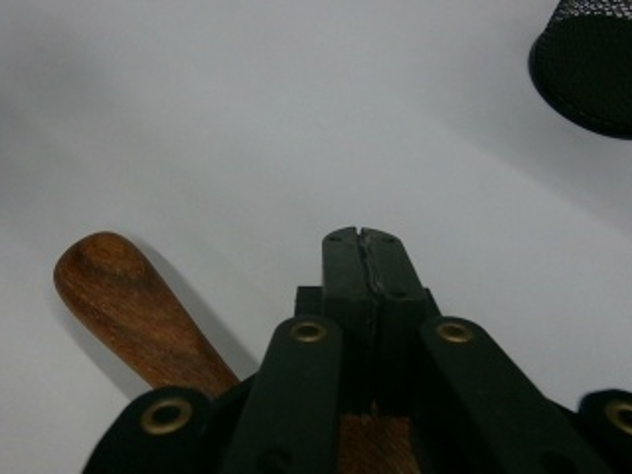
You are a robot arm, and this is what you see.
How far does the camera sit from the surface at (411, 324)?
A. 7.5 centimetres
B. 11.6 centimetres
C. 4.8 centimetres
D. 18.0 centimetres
A.

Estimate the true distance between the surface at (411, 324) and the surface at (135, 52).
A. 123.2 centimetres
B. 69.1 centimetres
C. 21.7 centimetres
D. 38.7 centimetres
C.

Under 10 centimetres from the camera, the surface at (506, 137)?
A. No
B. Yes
A.

